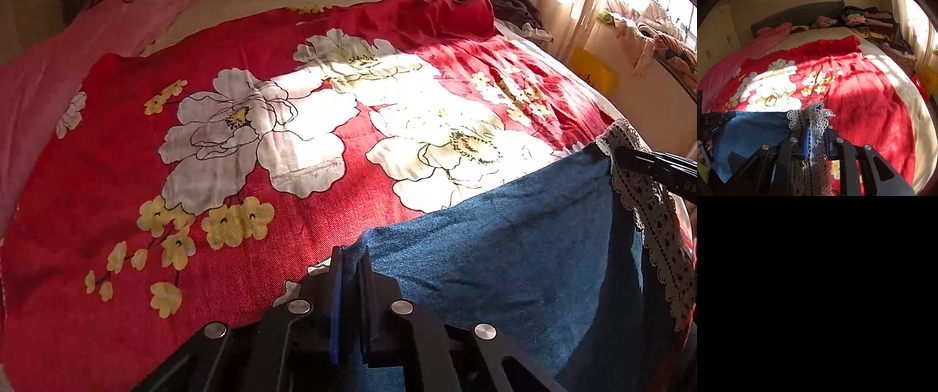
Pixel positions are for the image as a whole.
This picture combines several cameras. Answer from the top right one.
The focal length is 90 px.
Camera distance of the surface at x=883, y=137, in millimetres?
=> Roughly 110 millimetres.
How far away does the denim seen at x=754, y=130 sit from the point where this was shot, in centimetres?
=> Roughly 15.3 centimetres.
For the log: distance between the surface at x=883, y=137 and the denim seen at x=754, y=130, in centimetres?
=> Roughly 24.0 centimetres.
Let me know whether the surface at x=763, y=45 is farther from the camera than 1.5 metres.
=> No.
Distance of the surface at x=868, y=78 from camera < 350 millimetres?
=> Yes.
